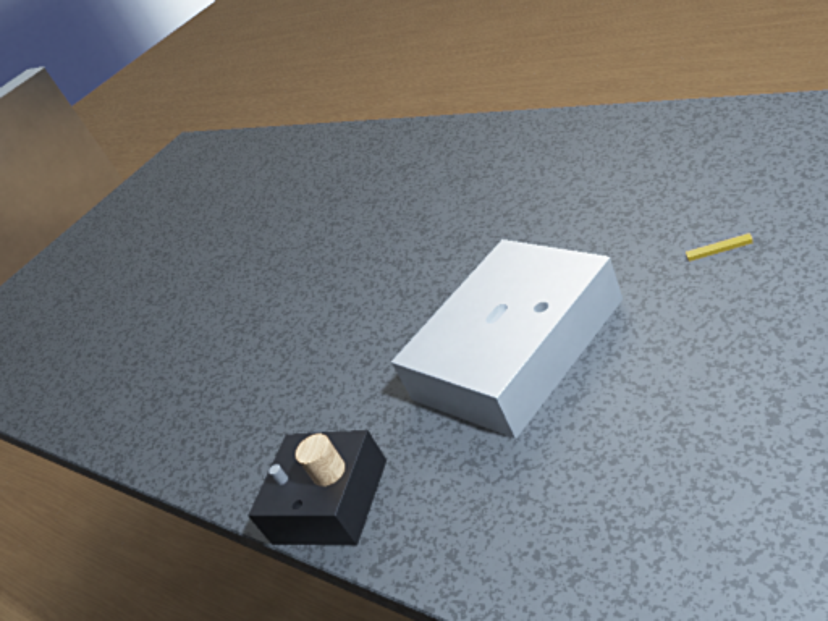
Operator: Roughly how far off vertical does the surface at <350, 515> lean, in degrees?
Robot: 0 deg
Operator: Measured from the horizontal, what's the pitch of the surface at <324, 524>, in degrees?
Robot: 90 deg
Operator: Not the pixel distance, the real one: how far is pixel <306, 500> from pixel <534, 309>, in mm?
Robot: 288 millimeters
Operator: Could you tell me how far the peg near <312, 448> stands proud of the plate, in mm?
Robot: 34 millimeters
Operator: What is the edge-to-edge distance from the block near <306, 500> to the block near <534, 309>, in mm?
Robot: 74 millimeters
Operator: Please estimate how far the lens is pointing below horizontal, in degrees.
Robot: 35 deg
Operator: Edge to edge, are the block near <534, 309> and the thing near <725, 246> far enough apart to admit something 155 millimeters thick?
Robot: No
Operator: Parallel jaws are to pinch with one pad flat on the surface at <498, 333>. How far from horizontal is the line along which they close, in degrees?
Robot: 90 deg
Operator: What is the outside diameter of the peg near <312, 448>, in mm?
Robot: 33 millimeters
